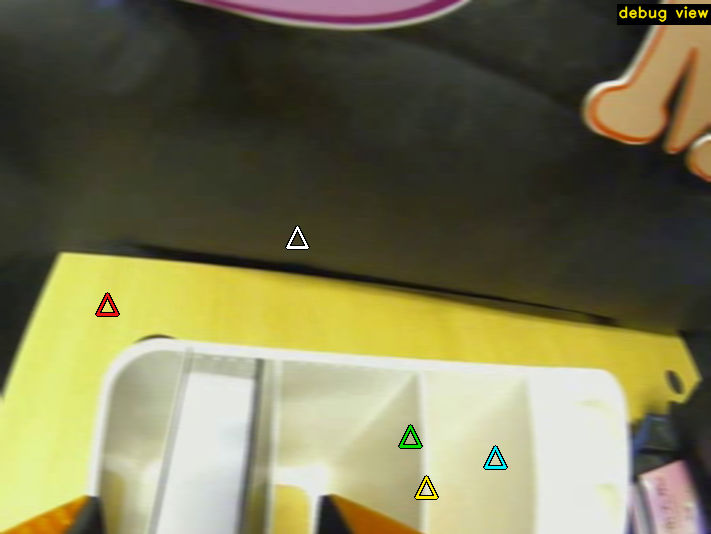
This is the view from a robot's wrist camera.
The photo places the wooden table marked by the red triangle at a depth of 39.3 centimetres.
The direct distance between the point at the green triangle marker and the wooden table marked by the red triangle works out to 33.1 centimetres.
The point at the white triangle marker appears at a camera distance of 43.1 centimetres.
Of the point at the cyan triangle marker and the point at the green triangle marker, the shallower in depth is the point at the green triangle marker.
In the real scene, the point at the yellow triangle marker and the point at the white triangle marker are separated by 29.2 centimetres, point to point.
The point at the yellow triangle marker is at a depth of 20.9 centimetres.
